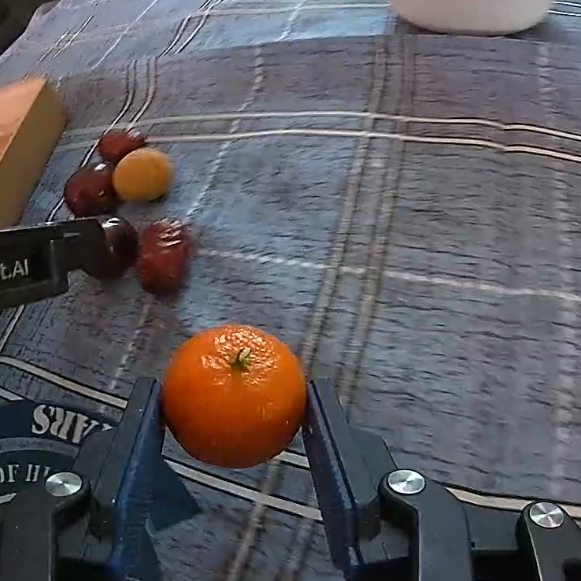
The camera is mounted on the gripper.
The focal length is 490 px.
(1) What's the orange's width?
1) 1.3 in
2) 2.2 in
Solution: 1
(2) Which one is deeper in the image, the orange or the blue plaid worktop?
1) the orange
2) the blue plaid worktop
Solution: 2
(3) If you stretched a string from the blue plaid worktop at (533, 237) straight to the orange at (234, 394), how long would it be?
1) 9.5 in
2) 1.3 in
3) 2.5 in
4) 4.9 in
Solution: 4
